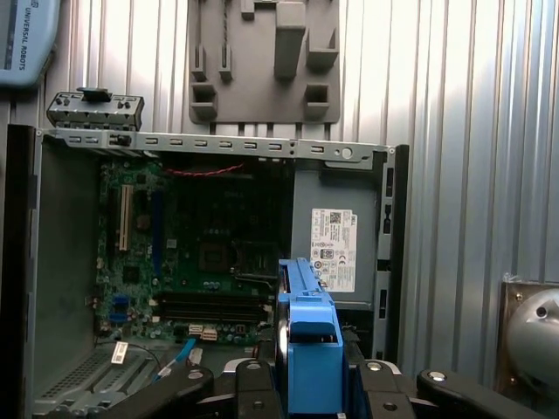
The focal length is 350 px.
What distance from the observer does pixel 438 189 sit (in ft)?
1.586

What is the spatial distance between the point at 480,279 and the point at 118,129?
1.650 feet

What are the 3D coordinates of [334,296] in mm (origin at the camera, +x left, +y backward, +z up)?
(-51, -324, -77)

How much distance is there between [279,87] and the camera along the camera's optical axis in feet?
1.553

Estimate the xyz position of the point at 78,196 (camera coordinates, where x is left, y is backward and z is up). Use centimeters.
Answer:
(24.5, -41.7, 2.1)

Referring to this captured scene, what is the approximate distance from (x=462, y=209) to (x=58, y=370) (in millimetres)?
550

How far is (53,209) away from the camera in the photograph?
36.8 centimetres

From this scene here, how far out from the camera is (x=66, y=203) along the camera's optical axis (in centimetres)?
39.3

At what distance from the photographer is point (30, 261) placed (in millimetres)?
309

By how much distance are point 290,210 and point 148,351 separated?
283mm

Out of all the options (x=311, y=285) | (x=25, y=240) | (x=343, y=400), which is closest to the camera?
(x=343, y=400)

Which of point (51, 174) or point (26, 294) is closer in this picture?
point (26, 294)

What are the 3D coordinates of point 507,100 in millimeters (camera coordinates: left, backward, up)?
(-322, -483, 160)

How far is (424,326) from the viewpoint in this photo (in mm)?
485

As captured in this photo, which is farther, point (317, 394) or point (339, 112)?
point (339, 112)

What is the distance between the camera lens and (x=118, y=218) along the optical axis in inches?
17.95

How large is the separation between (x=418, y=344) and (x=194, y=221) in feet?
1.173

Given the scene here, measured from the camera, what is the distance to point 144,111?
477 mm

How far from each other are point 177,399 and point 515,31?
0.615 m

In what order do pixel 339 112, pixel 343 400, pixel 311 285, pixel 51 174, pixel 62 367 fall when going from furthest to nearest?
pixel 339 112 → pixel 62 367 → pixel 51 174 → pixel 311 285 → pixel 343 400

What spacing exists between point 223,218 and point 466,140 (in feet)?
1.170

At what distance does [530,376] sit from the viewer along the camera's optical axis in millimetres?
459

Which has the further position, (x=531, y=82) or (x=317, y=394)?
(x=531, y=82)
